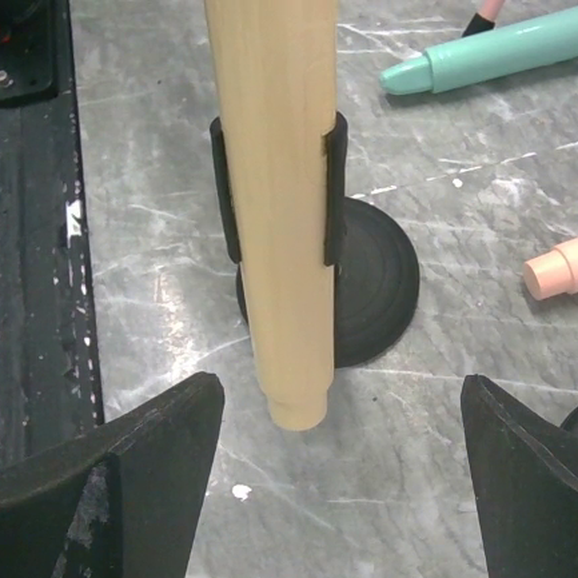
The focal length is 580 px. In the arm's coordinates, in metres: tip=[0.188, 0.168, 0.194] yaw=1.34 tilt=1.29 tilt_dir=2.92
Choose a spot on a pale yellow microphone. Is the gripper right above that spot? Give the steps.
Pale yellow microphone: pixel (275, 162)
Where the gripper would land: (365, 489)
Offset right in the picture ≈ -0.018 m
Offset up in the picture ≈ 0.066 m
Picture right, in the arm's axes = (cos(yaw), sin(yaw)) = (cos(1.34), sin(1.34)) = (0.229, 0.973)
Picture up, in the arm's axes = (-sin(yaw), cos(yaw)) = (-0.973, 0.229)
Move = offset right * picture right + offset up * picture up = -0.018 * (0.229, 0.973) + 0.066 * (-0.973, 0.229) = (-0.068, -0.002) m
New position = tip + move = (0.188, 0.168) + (-0.068, -0.002) = (0.120, 0.166) m
Distance to move = sqrt((-0.068)^2 + (-0.002)^2) = 0.068 m
Lined up (within 0.02 m)? 0.068 >= 0.02, so no
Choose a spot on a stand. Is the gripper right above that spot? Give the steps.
Stand: pixel (383, 289)
Where the gripper would land: (365, 489)
Offset right in the picture ≈ 0.013 m
Offset up in the picture ≈ 0.116 m
Picture right, in the arm's axes = (cos(yaw), sin(yaw)) = (cos(1.34), sin(1.34)) = (0.229, 0.973)
Picture up, in the arm's axes = (-sin(yaw), cos(yaw)) = (-0.973, 0.229)
Move = offset right * picture right + offset up * picture up = 0.013 * (0.229, 0.973) + 0.116 * (-0.973, 0.229) = (-0.110, 0.039) m
New position = tip + move = (0.188, 0.168) + (-0.110, 0.039) = (0.078, 0.207) m
Distance to move = sqrt((-0.110)^2 + 0.039^2) = 0.117 m
Lined up (within 0.02 m)? 0.117 >= 0.02, so no
